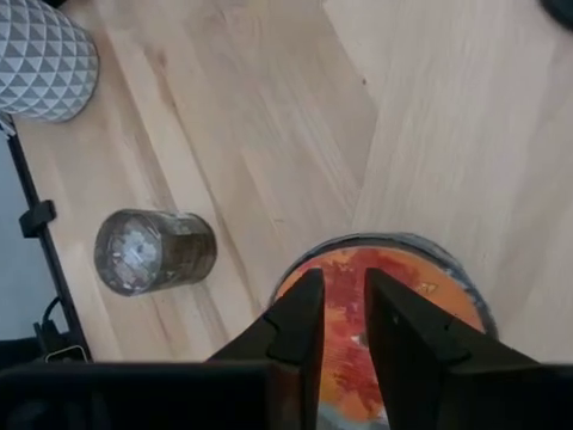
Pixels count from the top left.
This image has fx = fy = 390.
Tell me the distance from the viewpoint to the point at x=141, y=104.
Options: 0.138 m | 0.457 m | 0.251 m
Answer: 0.457 m
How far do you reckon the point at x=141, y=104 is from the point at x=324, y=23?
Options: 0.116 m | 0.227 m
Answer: 0.227 m
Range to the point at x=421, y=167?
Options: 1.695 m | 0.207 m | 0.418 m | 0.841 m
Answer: 0.207 m
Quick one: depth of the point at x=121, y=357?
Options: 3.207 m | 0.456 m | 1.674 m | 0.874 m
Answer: 0.456 m
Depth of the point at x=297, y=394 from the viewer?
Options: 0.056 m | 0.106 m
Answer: 0.056 m
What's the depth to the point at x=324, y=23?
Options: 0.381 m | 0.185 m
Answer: 0.381 m
